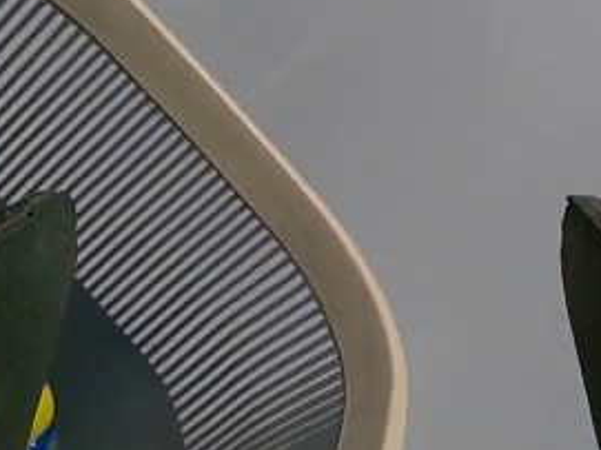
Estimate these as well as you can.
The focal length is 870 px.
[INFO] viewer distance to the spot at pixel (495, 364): 61.1 centimetres.
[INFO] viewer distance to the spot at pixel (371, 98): 56.3 centimetres.
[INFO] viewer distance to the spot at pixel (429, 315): 60.9 centimetres.
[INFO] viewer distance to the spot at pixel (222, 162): 35.1 centimetres.
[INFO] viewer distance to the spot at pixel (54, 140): 36.3 centimetres.
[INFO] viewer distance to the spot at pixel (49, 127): 36.1 centimetres.
